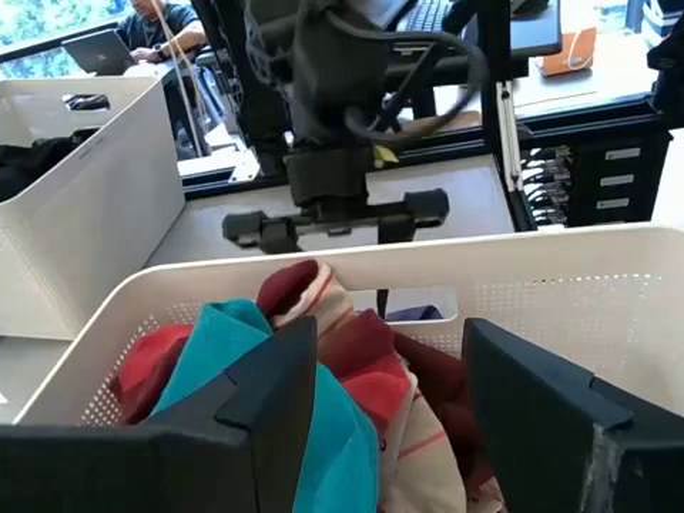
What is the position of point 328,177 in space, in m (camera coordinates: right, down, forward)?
(-0.011, -0.060, 0.352)

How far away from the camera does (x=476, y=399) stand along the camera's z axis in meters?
0.096

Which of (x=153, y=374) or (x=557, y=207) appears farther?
(x=557, y=207)

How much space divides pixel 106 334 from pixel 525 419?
237mm

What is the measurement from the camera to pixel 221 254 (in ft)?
2.195

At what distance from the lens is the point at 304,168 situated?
35.1 cm

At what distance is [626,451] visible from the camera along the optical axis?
0.053 metres

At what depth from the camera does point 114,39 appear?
2130 mm

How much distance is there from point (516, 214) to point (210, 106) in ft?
7.329

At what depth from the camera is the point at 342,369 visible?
0.727ft

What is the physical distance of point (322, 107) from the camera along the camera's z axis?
1.081ft

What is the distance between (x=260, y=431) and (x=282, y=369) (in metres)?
0.015

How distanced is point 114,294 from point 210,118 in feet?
7.978

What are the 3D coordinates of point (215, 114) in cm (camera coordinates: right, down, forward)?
(-69.0, -77.4, 250.8)

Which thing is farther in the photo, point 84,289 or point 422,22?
point 422,22

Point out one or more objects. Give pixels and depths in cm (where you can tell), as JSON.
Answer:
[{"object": "clothes", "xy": [388, 342]}, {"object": "person", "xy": [153, 30], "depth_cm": 234.7}]

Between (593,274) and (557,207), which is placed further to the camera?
(557,207)

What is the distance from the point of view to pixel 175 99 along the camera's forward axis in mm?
2198
